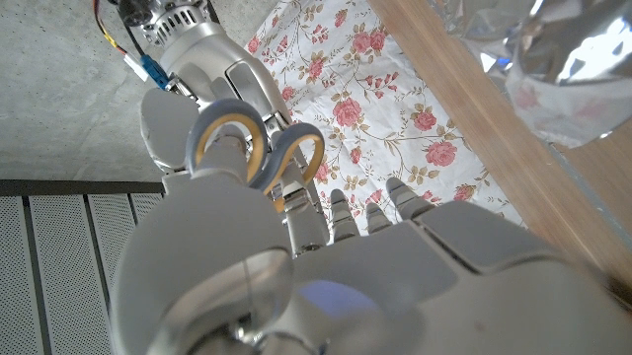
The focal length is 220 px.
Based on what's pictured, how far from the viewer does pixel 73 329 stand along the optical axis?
3.080 feet

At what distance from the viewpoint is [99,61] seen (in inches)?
30.57

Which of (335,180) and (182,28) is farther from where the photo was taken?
(335,180)

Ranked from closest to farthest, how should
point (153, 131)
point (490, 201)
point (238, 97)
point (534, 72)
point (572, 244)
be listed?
point (534, 72) → point (153, 131) → point (238, 97) → point (572, 244) → point (490, 201)

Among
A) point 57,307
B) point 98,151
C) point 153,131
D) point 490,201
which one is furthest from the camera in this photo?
point 98,151

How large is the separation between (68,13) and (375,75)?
907mm

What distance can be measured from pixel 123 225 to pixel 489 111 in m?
1.68

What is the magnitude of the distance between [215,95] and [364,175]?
511 millimetres

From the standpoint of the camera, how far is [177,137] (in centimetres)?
16.4

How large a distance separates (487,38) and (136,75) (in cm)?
115.6

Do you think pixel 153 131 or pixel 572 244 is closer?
pixel 153 131

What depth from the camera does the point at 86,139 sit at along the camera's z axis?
1005mm

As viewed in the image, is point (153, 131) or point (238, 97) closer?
point (153, 131)

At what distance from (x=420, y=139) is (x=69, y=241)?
1.57 metres

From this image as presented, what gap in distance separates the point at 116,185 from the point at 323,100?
55.01 inches

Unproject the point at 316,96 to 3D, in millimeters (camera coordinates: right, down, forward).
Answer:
(17, -260, 713)

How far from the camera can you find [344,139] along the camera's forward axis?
0.67m

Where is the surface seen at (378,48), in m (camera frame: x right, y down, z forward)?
(0.195, -0.356, 0.634)

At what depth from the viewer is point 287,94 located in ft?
2.57

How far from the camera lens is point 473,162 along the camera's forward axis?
51.0cm

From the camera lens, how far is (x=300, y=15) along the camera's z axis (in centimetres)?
76.4

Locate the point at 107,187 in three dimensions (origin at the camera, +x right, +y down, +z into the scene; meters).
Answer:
(-1.192, 0.025, 1.284)

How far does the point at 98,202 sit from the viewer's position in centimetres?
122.2
